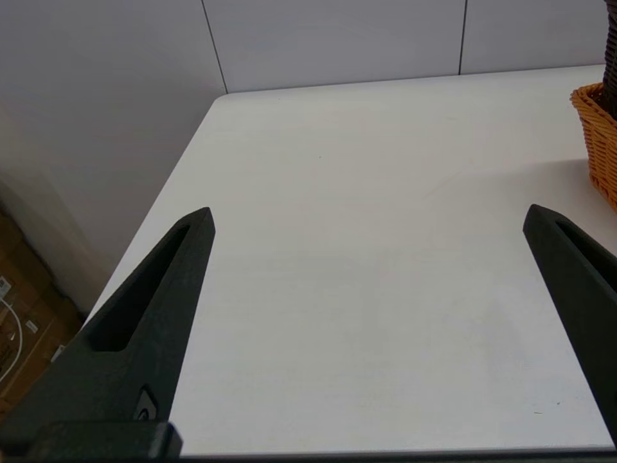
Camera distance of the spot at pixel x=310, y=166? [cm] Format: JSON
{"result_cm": 52.1}
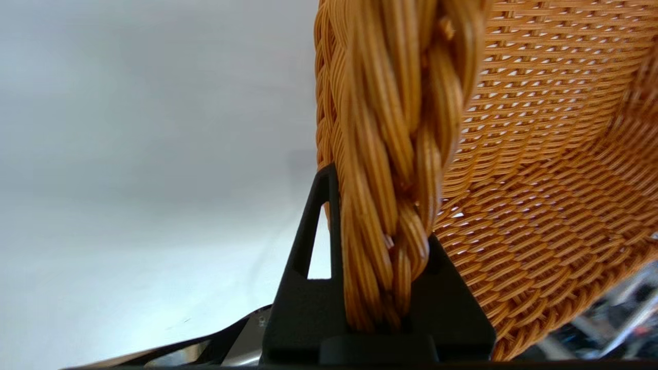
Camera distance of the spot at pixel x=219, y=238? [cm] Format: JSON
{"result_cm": 27.0}
